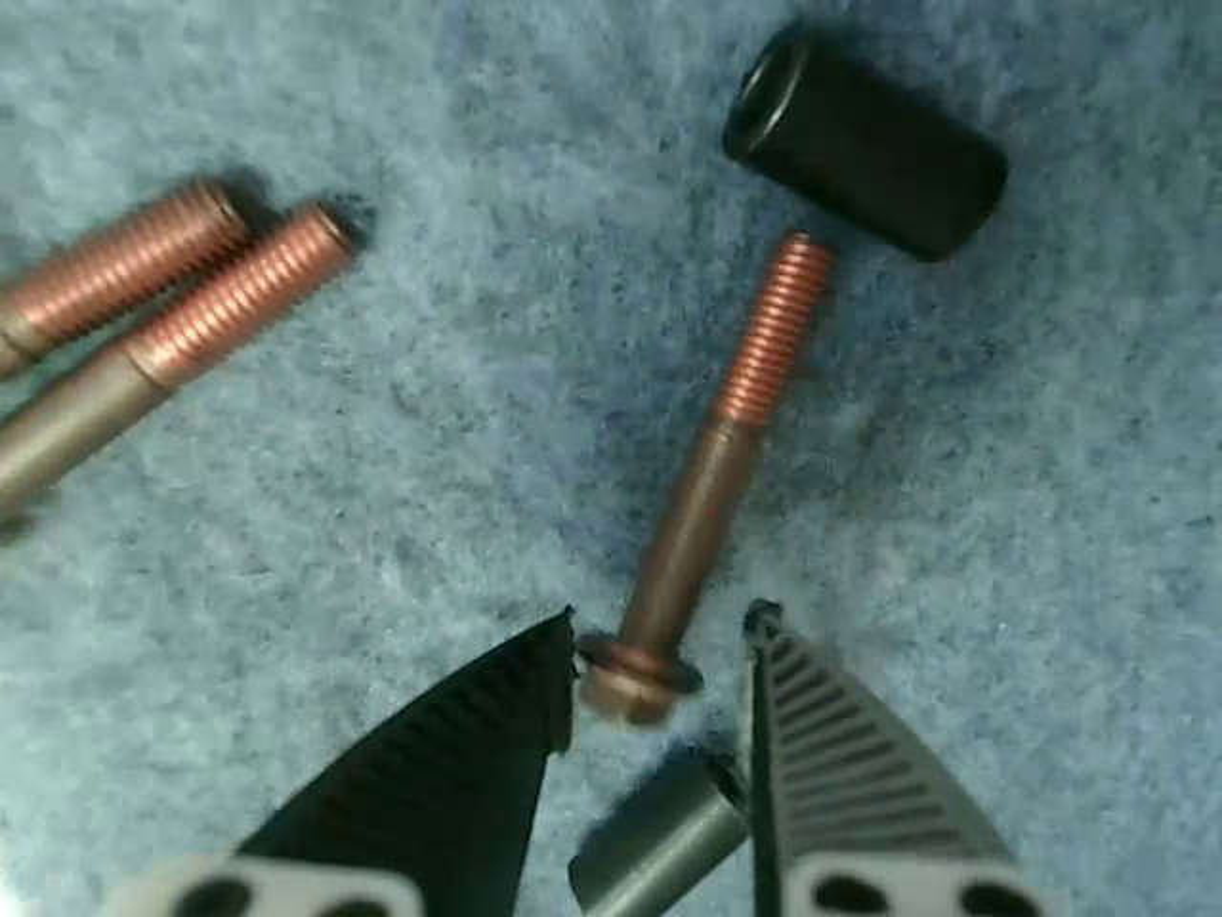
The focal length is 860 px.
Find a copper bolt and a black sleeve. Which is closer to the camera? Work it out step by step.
Copper bolt: at (709, 503), depth ≈ 12.5 cm
Black sleeve: at (867, 138), depth ≈ 10.4 cm
Depths: 10.4 < 12.5
Closer to the camera: black sleeve
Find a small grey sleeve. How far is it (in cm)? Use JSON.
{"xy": [661, 862], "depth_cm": 15.5}
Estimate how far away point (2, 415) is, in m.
0.109
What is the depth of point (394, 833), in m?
0.082
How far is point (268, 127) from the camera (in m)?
0.102
